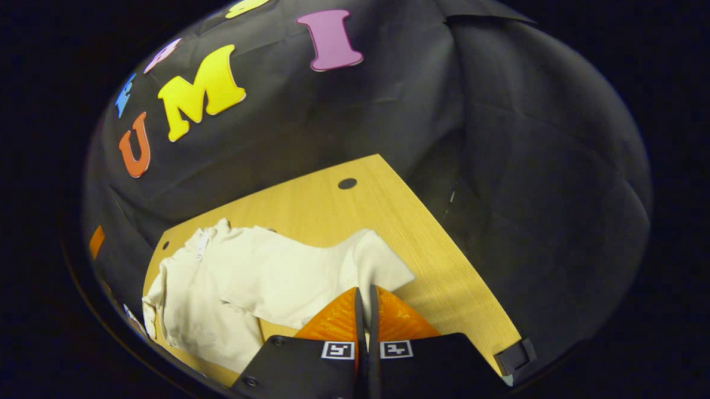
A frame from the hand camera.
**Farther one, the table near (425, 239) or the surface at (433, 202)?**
surface at (433, 202)

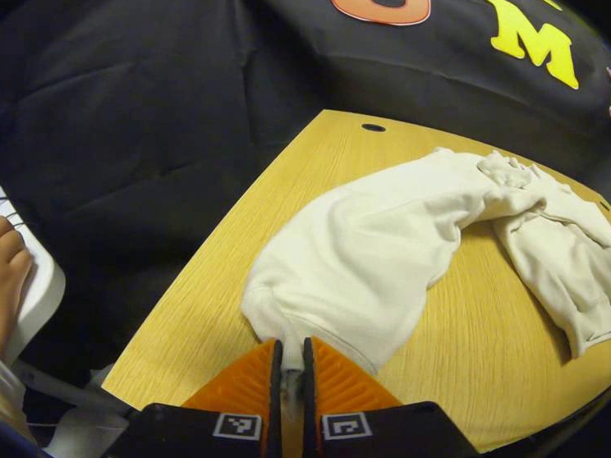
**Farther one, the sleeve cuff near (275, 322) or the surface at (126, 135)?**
surface at (126, 135)

